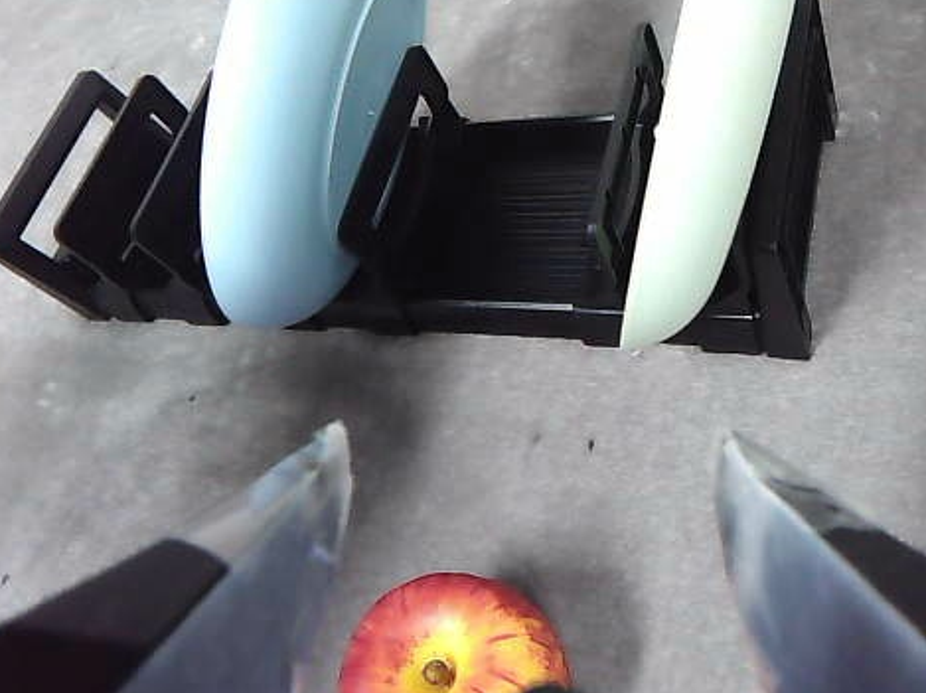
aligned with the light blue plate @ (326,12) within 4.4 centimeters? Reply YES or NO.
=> NO
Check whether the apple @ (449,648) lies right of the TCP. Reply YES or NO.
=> NO
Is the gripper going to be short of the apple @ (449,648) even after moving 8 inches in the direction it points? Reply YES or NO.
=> NO
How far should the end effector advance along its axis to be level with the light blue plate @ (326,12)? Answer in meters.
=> 0.19 meters
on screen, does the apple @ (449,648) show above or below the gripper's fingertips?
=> below
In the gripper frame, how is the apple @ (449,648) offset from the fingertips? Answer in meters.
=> left 0.03 meters, then down 0.13 meters, then forward 0.10 meters
